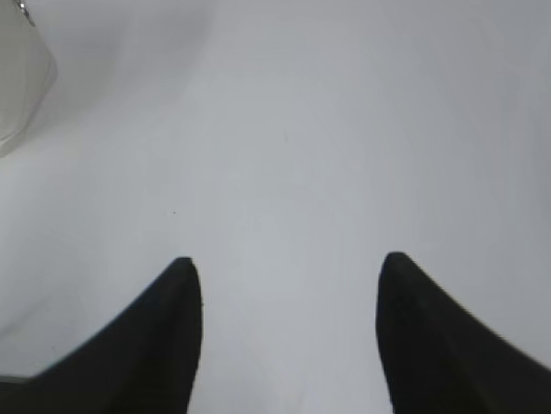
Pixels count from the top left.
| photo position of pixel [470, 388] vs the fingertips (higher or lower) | lower |
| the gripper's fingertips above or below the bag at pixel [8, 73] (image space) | below |
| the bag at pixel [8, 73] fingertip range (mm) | 351 |
